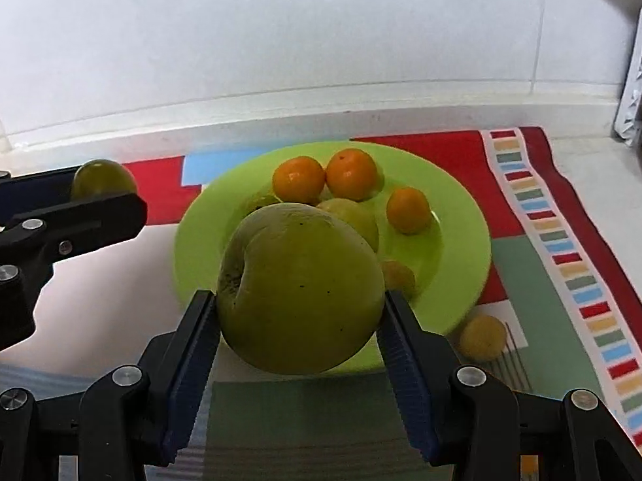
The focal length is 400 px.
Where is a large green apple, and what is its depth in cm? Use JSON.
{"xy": [301, 287], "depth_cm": 9.1}
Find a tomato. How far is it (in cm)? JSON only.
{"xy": [103, 177], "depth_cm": 14.5}
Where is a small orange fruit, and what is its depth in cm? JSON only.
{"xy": [484, 337], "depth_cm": 19.3}
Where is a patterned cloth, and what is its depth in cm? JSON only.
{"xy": [613, 283], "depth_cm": 22.2}
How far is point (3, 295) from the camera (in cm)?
7.4
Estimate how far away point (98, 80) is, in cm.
35.1
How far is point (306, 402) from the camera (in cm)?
19.6
